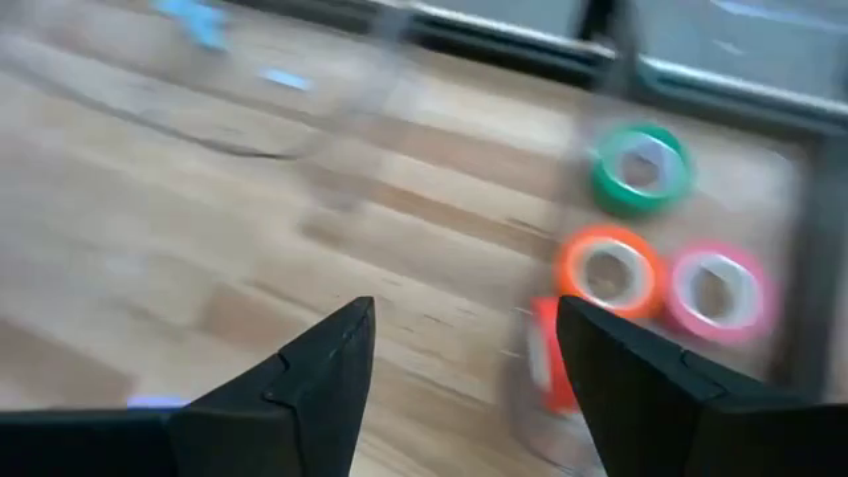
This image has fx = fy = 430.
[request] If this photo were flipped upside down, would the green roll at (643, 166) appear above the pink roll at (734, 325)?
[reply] no
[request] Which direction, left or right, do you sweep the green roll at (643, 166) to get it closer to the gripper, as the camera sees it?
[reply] left
